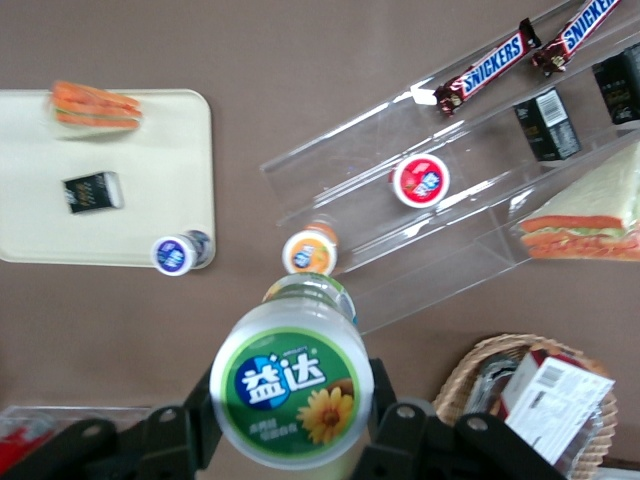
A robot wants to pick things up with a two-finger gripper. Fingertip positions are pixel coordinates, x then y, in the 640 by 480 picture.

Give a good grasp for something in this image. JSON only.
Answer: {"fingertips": [[171, 227], [193, 275]]}

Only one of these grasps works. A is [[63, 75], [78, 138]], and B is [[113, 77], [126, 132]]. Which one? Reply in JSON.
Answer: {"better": "A", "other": "misses"}

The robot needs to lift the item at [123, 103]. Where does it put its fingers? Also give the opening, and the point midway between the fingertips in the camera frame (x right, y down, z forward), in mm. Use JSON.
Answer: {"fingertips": [[67, 76], [84, 135]], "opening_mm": 76, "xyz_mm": [-324, -175, 498]}

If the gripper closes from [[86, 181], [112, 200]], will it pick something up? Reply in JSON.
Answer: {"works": false, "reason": "too_narrow"}

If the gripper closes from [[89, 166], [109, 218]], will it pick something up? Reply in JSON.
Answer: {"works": true}

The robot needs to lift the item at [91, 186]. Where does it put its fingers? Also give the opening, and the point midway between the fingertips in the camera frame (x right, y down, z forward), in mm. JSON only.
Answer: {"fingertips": [[91, 169], [103, 216]], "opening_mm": 74, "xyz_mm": [-351, -73, 593]}

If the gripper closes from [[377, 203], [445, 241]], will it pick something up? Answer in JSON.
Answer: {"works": false, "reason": "slips"}

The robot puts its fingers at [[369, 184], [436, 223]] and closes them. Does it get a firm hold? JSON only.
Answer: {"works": false, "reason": "slips"}

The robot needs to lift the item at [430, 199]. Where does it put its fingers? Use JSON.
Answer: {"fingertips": [[413, 215], [418, 146]]}

